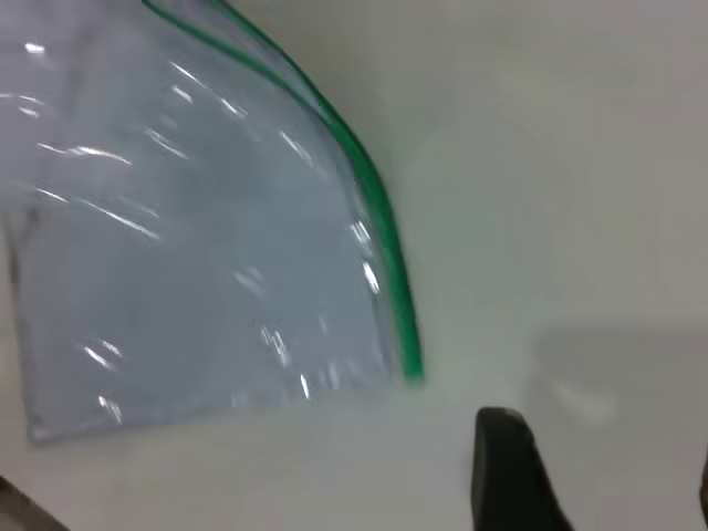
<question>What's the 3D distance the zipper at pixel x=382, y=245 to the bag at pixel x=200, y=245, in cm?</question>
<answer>10.8 cm</answer>
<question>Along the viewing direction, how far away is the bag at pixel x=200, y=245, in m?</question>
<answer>0.396 m</answer>
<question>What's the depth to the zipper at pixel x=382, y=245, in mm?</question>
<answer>375 mm</answer>
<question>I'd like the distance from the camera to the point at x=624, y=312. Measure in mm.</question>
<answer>345 mm</answer>
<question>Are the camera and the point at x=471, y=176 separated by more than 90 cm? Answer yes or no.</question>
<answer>no</answer>
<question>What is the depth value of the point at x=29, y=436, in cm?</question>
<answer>40.1 cm</answer>
